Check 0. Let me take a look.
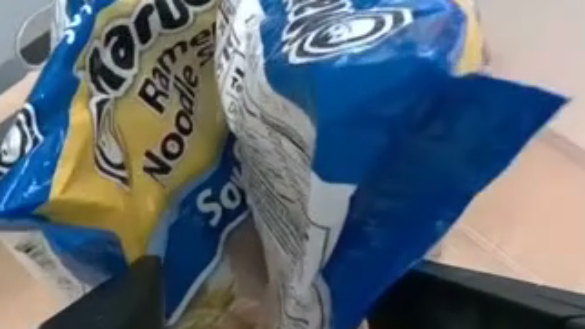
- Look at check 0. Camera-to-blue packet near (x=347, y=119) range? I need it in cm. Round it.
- About 7 cm.
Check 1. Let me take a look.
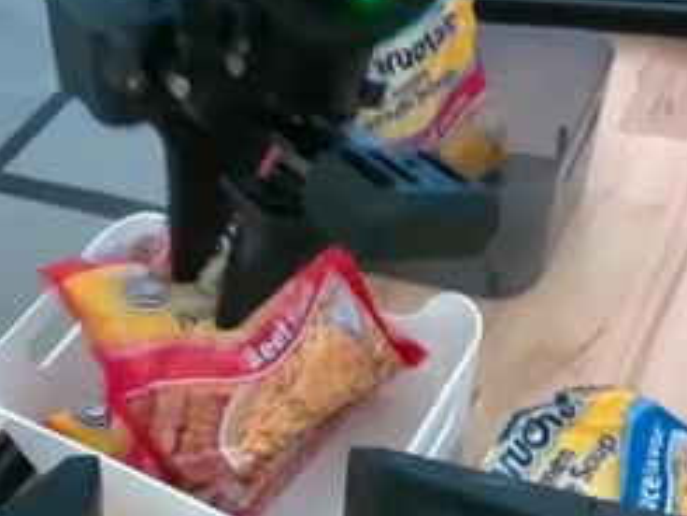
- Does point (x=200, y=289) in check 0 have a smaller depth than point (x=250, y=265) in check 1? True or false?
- True.
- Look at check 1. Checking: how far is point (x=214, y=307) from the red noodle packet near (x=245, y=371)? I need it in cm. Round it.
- About 3 cm.
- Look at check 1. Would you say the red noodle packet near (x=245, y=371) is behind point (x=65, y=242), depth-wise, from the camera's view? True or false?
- False.
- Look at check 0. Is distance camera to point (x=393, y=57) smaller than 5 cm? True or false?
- False.
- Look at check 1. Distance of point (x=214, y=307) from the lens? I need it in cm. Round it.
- About 38 cm.
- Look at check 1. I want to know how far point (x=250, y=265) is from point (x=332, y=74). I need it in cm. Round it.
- About 8 cm.
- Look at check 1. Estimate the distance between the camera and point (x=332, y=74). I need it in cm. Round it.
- About 30 cm.
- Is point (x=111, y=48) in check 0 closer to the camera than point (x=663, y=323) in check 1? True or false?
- True.
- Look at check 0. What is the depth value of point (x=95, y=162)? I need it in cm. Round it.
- About 11 cm.
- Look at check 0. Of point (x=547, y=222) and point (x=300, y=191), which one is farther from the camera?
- Point (x=547, y=222).
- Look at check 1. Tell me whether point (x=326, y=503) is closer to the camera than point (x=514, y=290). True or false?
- True.
